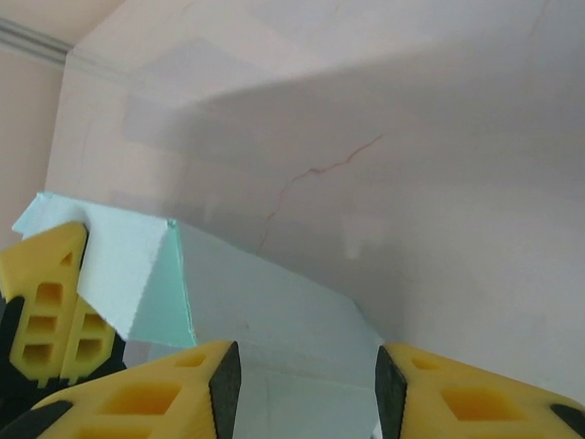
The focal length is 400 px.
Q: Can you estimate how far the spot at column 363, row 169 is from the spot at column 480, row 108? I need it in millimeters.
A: ~59 mm
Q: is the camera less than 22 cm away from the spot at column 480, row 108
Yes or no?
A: yes
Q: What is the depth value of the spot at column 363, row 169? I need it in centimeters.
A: It's roughly 19.2 cm from the lens.
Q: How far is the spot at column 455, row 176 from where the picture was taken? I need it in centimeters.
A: Estimated at 15.7 cm.
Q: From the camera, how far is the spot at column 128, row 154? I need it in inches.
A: Approximately 16.7 in.
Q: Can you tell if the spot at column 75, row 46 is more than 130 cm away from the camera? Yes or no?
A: no
